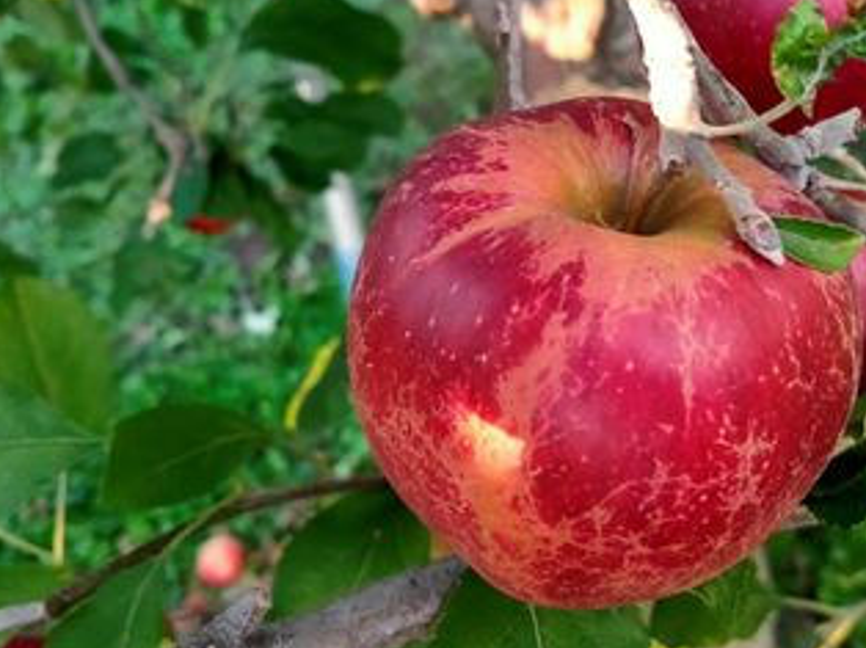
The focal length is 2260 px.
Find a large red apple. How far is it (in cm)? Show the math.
Location: (594, 359)
Edge pixels: (401, 183), (770, 525)
Apparent span = √((770 − 401)² + (525 − 183)²) = 503 px
Real span ≈ 7.8 cm
Distance from the camera = focal length × real span ÷ apparent span = 2260 × 7.8 ÷ 503 = 35.0 cm
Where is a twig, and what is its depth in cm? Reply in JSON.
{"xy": [100, 48], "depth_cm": 65.9}
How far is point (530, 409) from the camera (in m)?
0.343
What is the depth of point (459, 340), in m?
0.347
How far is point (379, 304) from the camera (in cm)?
35.9
